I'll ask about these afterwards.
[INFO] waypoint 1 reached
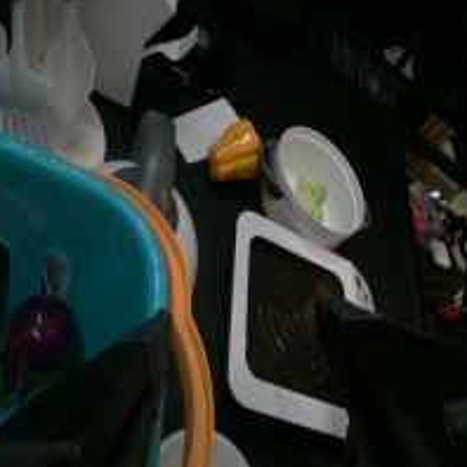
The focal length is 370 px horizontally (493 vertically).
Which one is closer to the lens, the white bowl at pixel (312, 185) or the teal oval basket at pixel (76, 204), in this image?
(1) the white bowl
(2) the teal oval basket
(2)
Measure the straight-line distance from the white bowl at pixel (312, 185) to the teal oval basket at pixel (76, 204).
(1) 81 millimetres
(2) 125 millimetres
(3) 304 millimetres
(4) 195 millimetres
(3)
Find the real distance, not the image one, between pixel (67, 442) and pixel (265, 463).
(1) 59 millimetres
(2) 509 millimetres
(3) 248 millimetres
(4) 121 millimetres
(3)
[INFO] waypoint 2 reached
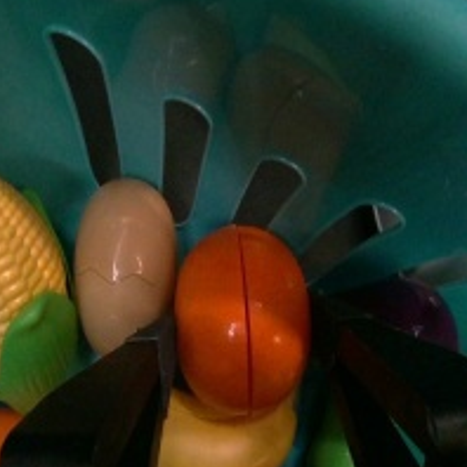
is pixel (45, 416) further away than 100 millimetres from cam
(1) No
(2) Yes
(1)
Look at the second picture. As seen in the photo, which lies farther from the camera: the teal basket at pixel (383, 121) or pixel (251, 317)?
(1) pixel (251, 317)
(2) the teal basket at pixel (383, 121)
(1)
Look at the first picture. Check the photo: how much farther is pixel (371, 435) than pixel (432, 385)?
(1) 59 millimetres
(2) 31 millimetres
(2)
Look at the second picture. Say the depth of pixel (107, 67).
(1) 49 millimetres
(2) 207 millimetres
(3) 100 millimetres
(3)
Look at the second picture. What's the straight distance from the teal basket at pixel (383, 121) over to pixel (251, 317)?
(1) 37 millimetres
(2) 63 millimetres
(2)
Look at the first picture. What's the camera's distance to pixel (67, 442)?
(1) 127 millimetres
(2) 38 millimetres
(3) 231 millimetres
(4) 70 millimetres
(4)
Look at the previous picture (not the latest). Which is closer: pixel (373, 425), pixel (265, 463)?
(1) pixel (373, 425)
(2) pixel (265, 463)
(1)
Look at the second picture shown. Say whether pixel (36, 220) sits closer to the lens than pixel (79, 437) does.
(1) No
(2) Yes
(1)
